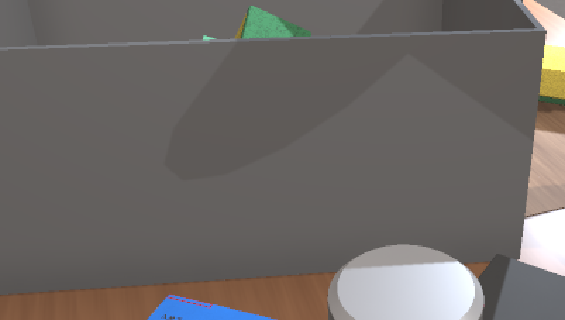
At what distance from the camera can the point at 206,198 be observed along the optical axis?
0.484 m

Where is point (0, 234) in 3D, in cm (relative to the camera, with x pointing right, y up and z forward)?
(-17.5, -4.6, 49.8)

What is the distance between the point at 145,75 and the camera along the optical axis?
442 mm

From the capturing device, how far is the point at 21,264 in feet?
1.671

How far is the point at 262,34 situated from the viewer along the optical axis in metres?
0.585

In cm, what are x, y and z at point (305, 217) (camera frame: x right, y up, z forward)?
(1.5, -3.8, 49.2)

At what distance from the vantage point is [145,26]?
73.8 cm

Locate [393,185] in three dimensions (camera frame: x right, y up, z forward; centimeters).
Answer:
(7.2, -1.6, 47.9)

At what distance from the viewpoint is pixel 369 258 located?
1.080ft

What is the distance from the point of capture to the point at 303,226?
49.5 cm

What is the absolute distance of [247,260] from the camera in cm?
50.9

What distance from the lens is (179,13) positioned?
73.1cm
